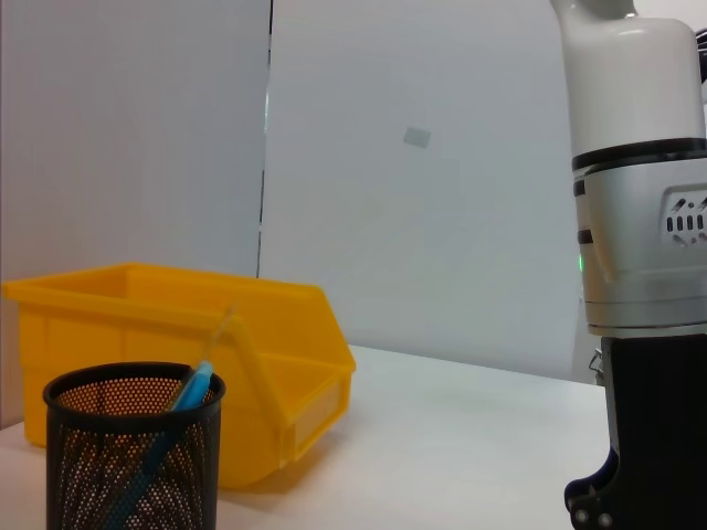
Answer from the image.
the surface at (690, 487) compared to the surface at (485, 297), nearer: the surface at (690, 487)
the surface at (605, 263) observed depth: 27cm
the surface at (306, 272) camera range: 87cm
the surface at (46, 71) camera distance: 53cm
viewer distance to the surface at (542, 454): 55cm
the surface at (485, 297) to the surface at (542, 454) dist: 28cm
camera-to-surface at (173, 364) distance: 36cm
